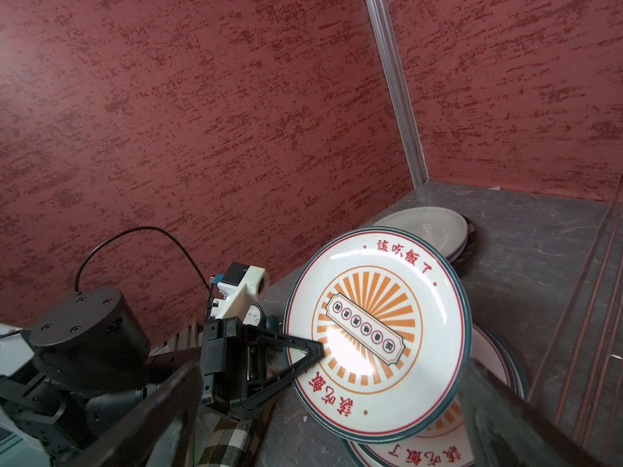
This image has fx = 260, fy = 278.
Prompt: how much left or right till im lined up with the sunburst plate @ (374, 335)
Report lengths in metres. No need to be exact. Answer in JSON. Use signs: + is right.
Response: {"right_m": 0.05}

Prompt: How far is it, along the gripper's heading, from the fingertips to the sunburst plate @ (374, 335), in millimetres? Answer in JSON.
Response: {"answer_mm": 117}

